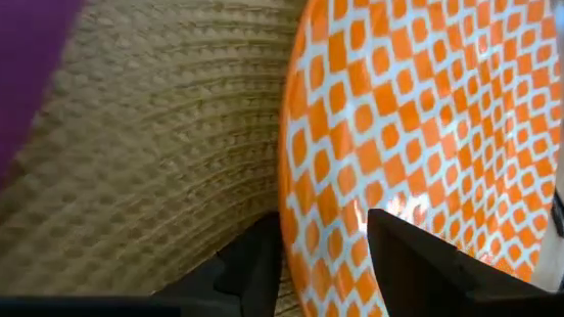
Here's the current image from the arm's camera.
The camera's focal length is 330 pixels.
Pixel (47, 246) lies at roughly 7 centimetres from the camera.
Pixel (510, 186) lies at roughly 18 centimetres from the camera.
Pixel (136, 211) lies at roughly 8 centimetres from the camera.
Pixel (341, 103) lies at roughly 11 centimetres from the camera.
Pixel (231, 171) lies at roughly 10 centimetres from the camera.
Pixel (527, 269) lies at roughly 18 centimetres from the camera.
